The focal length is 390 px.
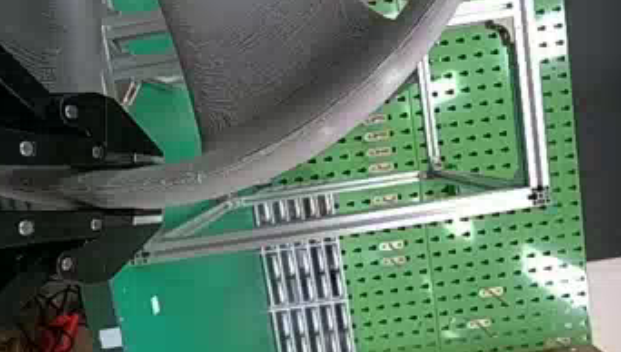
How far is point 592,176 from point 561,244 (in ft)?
0.849

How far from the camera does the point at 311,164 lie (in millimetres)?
1232

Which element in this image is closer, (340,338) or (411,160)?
(340,338)

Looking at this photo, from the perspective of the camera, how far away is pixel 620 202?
128.4cm

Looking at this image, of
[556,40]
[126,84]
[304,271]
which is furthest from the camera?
[556,40]

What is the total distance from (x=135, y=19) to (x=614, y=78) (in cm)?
145.5

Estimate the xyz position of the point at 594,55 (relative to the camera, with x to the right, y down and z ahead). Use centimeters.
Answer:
(91.9, -39.1, 124.5)

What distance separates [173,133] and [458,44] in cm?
94.5

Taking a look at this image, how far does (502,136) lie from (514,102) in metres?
0.899

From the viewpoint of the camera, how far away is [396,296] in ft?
4.121

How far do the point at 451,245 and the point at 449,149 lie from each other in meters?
0.308

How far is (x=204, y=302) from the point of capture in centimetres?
60.9

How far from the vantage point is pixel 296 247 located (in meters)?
1.096

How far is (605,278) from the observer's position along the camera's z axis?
132.3 cm

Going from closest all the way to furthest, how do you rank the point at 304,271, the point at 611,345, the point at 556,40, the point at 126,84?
the point at 126,84 → the point at 304,271 → the point at 556,40 → the point at 611,345

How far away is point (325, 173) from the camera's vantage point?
4.046ft

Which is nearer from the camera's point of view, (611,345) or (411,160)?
(411,160)

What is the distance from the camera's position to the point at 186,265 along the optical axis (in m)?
0.563

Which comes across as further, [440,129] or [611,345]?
[611,345]

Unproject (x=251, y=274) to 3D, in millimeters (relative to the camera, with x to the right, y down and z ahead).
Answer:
(-148, 250, 985)

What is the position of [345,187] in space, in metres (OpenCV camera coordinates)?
(0.071, 0.024, 0.786)

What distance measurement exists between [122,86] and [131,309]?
23.0cm

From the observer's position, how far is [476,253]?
4.066 feet
